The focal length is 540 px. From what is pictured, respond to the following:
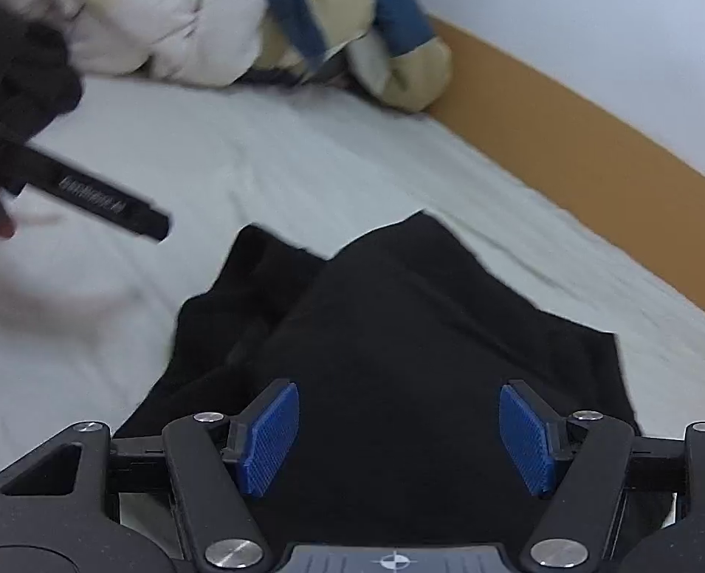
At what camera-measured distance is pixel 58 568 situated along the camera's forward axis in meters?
0.05

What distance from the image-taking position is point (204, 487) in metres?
0.07

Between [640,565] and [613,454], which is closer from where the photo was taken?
[640,565]

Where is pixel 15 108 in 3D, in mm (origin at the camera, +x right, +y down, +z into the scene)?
(-145, -73, 196)

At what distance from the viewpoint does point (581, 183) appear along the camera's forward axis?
0.97m

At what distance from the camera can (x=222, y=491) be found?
0.244 ft

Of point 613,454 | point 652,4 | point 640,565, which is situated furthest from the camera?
point 652,4

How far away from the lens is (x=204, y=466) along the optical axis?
81 mm

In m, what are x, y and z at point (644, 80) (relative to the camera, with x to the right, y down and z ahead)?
(0.535, -0.381, 0.881)

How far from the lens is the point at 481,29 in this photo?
112.2 centimetres

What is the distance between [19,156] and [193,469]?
18.1cm

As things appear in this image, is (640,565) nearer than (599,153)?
Yes

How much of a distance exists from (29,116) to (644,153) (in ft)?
3.15

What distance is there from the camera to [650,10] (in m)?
0.85

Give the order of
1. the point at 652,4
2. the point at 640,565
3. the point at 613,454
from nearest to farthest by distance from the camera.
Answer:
the point at 640,565, the point at 613,454, the point at 652,4

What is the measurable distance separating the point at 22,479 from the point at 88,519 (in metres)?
0.02

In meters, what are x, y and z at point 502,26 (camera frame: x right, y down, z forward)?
(0.317, -0.562, 1.085)

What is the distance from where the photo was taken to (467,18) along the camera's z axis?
114.5cm

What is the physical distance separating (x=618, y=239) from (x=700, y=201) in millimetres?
168

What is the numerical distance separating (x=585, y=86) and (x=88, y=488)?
109.7 centimetres

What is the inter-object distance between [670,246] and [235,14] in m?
0.79

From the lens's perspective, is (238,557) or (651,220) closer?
(238,557)

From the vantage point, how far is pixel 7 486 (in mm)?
70
